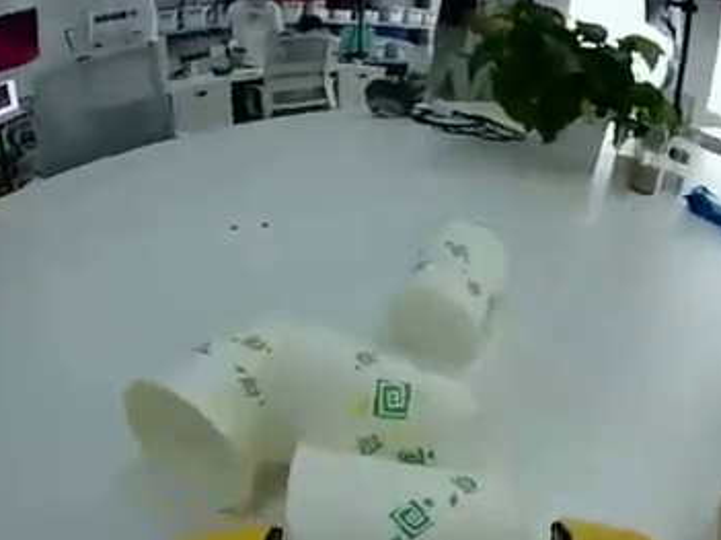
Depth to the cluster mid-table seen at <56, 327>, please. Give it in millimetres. 306 mm.
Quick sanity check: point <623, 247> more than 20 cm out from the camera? Yes.
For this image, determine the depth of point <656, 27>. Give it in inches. 56.5 in.
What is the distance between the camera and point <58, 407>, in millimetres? 231 mm.
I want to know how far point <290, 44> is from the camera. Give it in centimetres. 260.1 cm.
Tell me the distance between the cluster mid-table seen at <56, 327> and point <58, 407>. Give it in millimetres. 104 mm.
